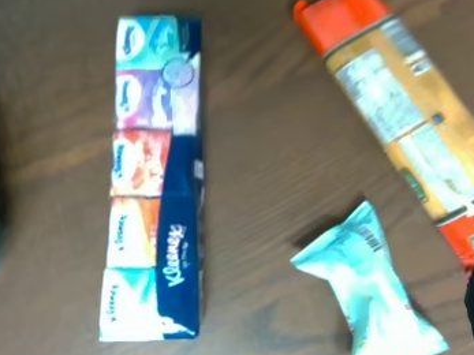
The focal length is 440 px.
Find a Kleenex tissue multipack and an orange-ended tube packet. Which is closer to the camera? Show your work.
Kleenex tissue multipack: pixel (155, 172), depth ~ 35.0 cm
Orange-ended tube packet: pixel (418, 120), depth ~ 39.1 cm
Comparison: 35.0 < 39.1
Closer to the camera: Kleenex tissue multipack
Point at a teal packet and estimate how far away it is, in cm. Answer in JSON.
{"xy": [370, 295], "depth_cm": 33.9}
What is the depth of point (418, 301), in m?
0.38
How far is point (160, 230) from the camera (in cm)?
34.1
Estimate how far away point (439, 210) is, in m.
0.38
